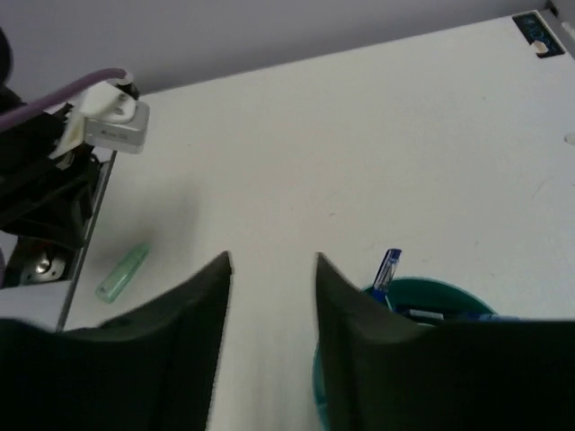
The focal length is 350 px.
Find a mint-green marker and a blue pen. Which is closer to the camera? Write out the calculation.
Mint-green marker: pixel (110, 287), depth ≈ 44.1 cm
Blue pen: pixel (386, 271), depth ≈ 27.1 cm
Compare the depths: 27.1 < 44.1
Closer: blue pen
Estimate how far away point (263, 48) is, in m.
0.633
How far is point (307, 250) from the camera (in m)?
0.413
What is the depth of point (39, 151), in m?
0.269
